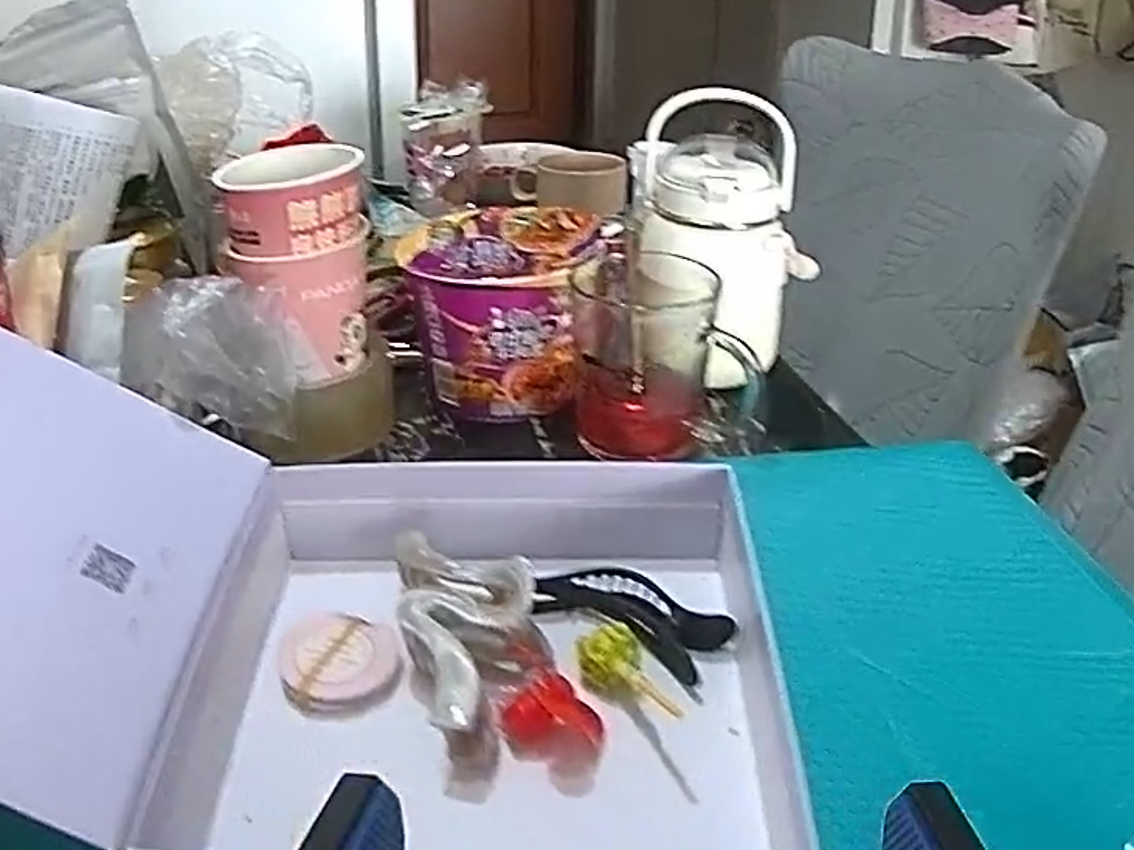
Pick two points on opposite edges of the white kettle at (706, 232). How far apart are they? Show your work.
Actual size ≈ 9.1 cm
Edges: (642, 243), (783, 221)
Apparent size = √((783 − 642)² + (243 − 221)²) = 143 px
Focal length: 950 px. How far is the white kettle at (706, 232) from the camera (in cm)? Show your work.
Distance = focal length × actual size / apparent size = 950 × 9.1 / 143 = 60.5 cm
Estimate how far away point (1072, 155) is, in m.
0.642
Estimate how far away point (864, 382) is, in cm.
85.5
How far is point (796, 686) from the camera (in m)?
0.410
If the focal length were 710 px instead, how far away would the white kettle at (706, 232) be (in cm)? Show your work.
Distance = focal length × actual size / apparent size = 710 × 9.1 / 143 = 45.2 cm
